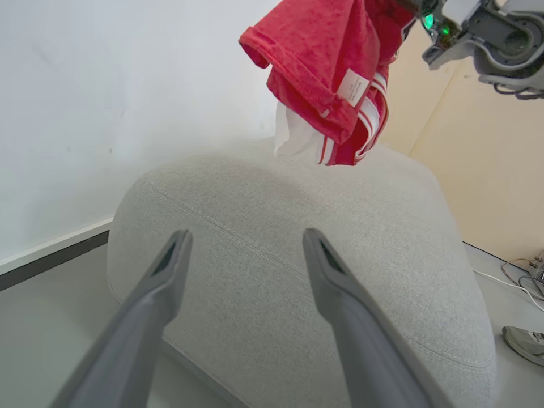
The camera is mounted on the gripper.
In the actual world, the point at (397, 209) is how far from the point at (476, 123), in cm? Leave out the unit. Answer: 109.7
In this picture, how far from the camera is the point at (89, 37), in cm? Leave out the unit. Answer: 40.8
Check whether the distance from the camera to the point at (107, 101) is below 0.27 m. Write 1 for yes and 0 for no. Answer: 0
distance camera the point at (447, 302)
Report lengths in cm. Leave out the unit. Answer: 34.4
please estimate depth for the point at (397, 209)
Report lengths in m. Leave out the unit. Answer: 0.495
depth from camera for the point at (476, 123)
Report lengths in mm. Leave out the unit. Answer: 1283
